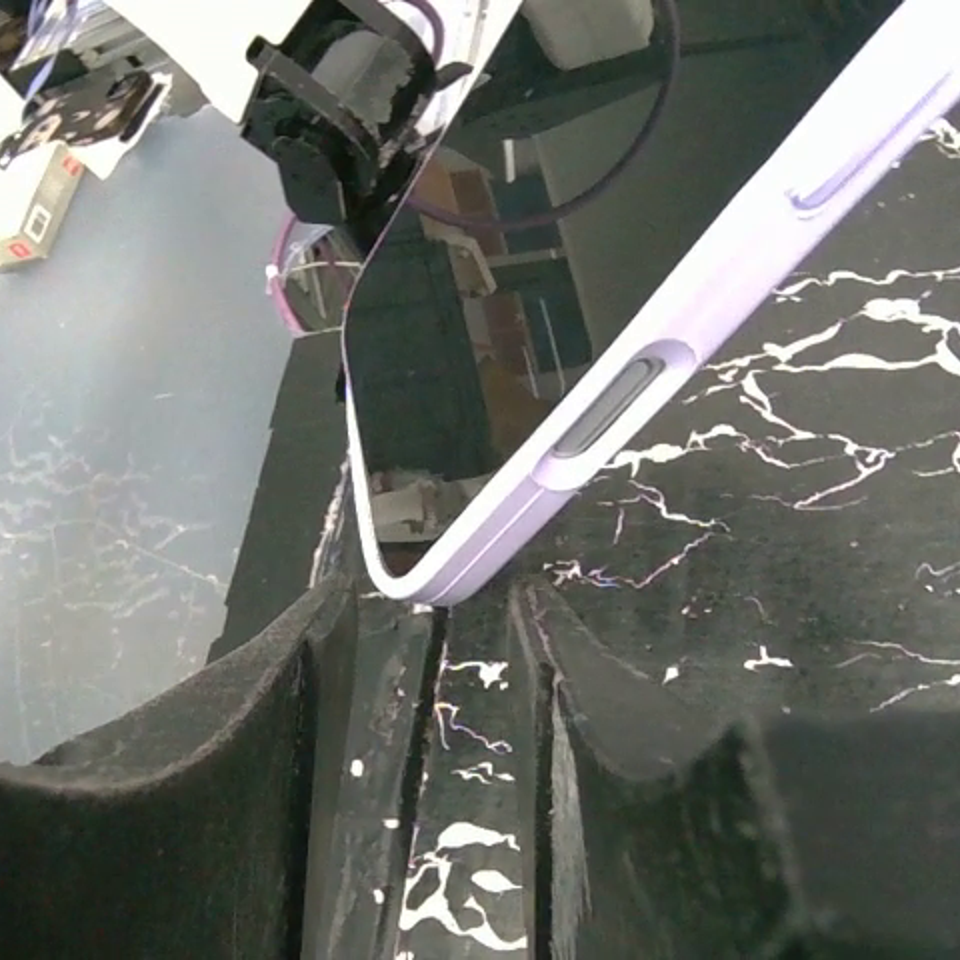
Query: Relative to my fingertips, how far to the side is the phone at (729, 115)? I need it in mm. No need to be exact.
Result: 34 right
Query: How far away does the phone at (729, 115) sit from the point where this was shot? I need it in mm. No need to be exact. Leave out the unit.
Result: 89
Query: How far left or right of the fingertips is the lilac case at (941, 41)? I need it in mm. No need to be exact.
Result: 49 right
